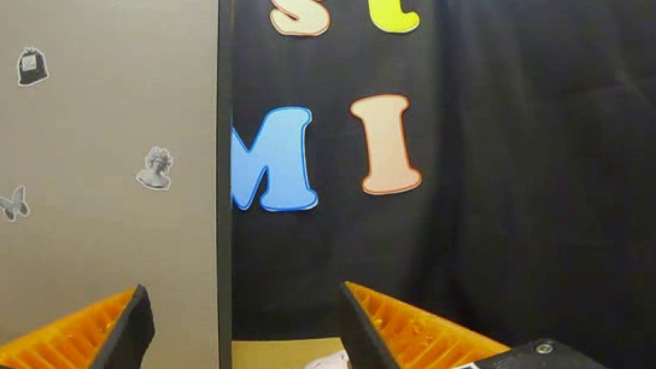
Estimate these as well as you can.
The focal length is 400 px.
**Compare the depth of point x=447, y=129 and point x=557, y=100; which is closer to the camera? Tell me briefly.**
Point x=557, y=100, I think.

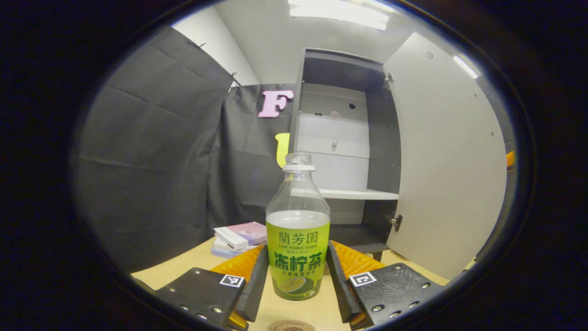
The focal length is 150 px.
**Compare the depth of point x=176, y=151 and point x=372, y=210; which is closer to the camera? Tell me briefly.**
Point x=372, y=210, I think.

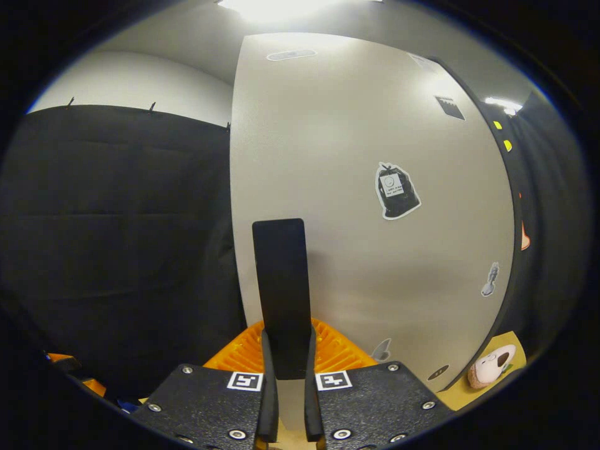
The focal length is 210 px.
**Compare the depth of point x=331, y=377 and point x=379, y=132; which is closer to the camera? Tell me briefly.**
Point x=331, y=377, I think.

